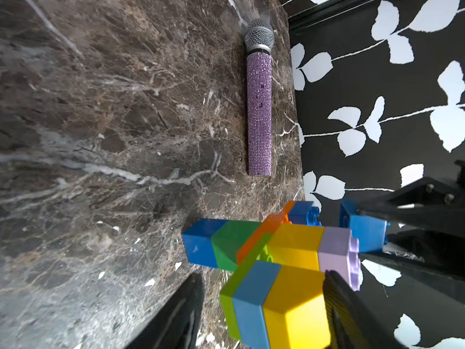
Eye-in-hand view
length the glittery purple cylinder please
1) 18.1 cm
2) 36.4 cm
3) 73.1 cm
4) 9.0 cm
1) 18.1 cm

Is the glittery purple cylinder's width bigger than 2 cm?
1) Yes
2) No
1) Yes

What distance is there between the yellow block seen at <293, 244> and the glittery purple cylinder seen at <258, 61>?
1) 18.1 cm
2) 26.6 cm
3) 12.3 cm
2) 26.6 cm

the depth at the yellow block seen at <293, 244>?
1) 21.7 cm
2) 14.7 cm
2) 14.7 cm

